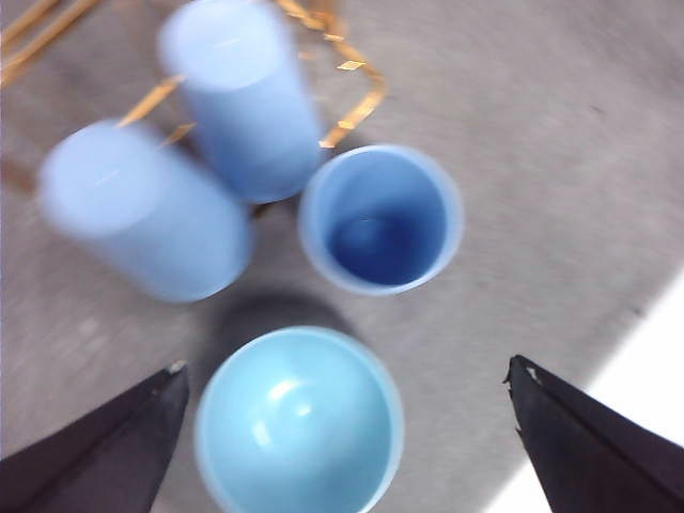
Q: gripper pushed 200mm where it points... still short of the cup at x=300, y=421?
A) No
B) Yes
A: A
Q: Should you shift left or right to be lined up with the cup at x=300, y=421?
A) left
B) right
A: A
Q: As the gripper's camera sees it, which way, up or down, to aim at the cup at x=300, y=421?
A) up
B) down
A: B
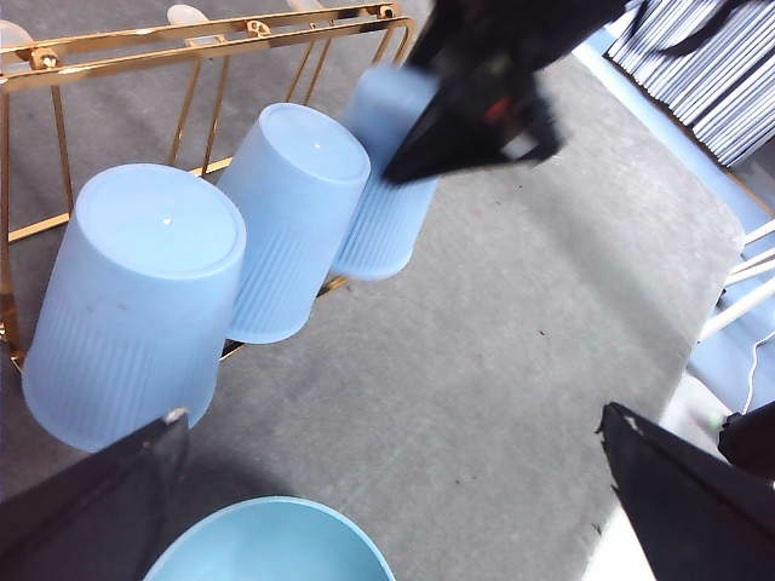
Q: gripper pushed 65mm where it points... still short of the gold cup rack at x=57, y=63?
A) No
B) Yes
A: B
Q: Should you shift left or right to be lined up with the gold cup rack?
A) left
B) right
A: A
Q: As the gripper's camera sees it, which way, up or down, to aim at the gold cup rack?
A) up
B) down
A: A
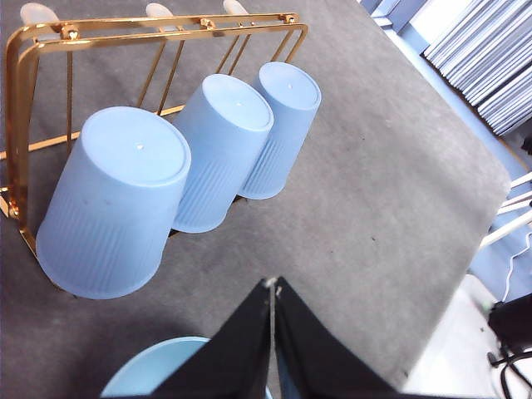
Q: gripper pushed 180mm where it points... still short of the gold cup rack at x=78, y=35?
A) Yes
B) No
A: B
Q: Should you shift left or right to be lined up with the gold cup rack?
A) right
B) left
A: B
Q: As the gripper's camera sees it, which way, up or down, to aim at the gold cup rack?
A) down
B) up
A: B
